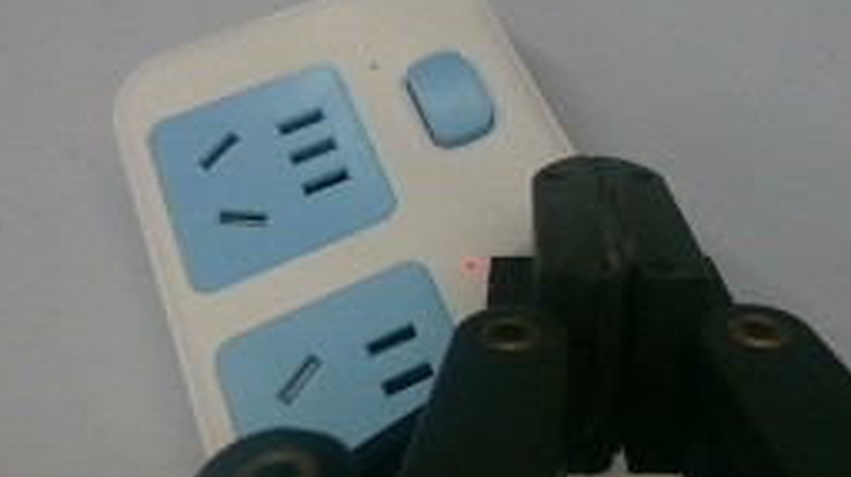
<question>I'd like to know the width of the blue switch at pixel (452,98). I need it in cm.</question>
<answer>About 1.2 centimetres</answer>
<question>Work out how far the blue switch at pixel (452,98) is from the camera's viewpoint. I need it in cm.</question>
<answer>About 12.7 centimetres</answer>
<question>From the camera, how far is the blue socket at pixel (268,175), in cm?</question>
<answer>About 12.1 centimetres</answer>
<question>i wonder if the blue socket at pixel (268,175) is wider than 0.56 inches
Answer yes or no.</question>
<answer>Yes</answer>
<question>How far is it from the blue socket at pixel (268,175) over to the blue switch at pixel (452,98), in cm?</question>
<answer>About 3.3 centimetres</answer>
